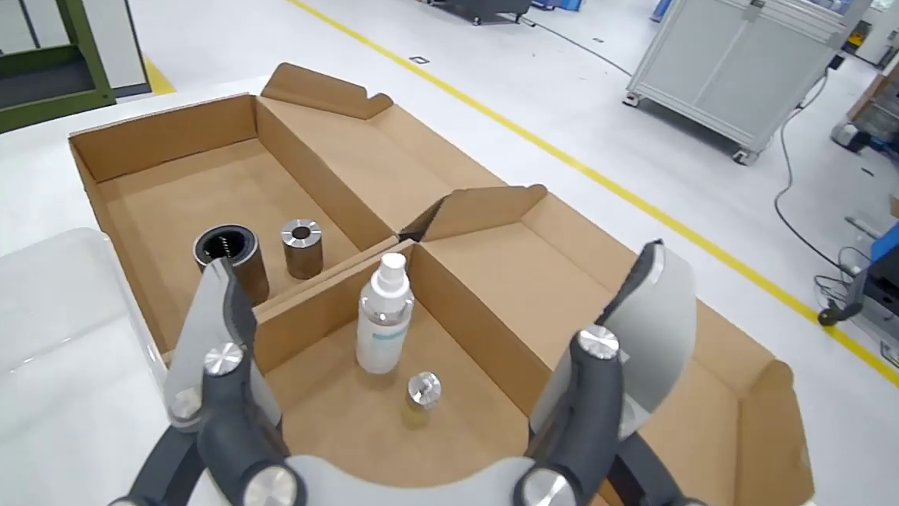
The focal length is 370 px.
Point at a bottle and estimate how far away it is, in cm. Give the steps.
Position in the image: (386, 297)
Endpoints: (359, 307), (410, 319)
Span in the image = sqrt((410 - 359)**2 + (319 - 307)**2) = 52 px
True span ~ 3.9 cm
Distance = focal length * true span / span in the image = 370 * 3.9 / 52 = 27.8 cm
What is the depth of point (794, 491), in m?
0.219
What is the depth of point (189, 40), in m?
2.150
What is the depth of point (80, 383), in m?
0.292
